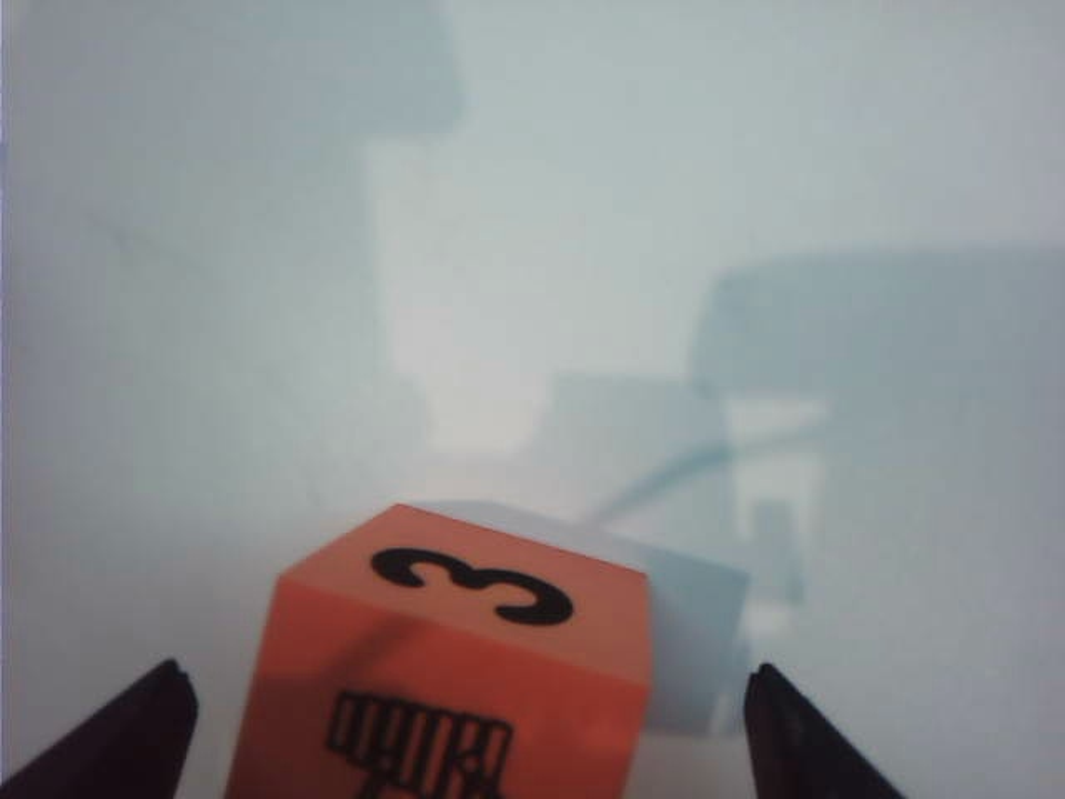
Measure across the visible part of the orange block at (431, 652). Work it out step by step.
True size ≈ 5.1 cm
Opposite edges: (260, 652), (649, 652)
Size in the image = 649 - 260 = 389 px
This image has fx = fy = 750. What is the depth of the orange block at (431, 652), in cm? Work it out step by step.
Distance = focal length · true size / size in the image = 750 · 5.1 / 389 = 9.8 cm
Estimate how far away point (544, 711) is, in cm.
9.4
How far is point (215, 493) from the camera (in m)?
0.152
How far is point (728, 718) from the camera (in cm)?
14.1
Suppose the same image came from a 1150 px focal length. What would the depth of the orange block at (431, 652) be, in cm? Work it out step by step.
Distance = focal length · true size / size in the image = 1150 · 5.1 / 389 = 15.1 cm
